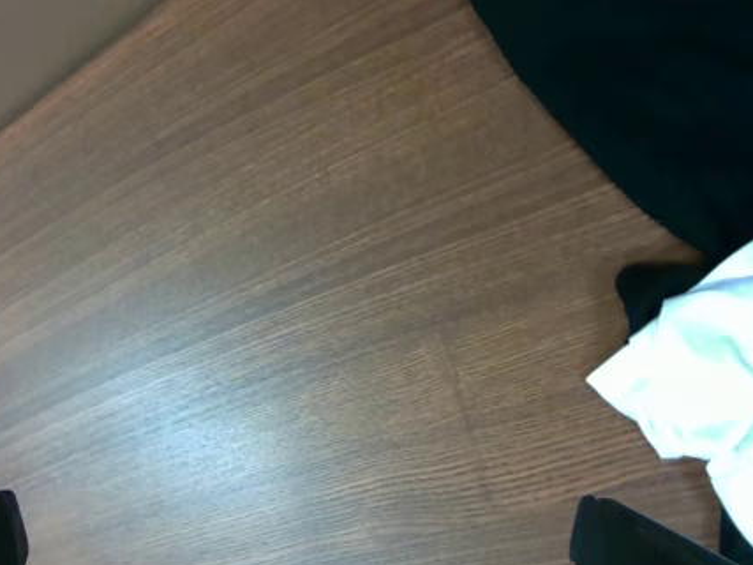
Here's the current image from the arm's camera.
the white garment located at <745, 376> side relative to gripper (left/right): right
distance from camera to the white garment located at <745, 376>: 23.5 cm
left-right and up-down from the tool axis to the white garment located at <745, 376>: 18.0 cm right, 5.1 cm down
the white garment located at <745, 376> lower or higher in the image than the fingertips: higher
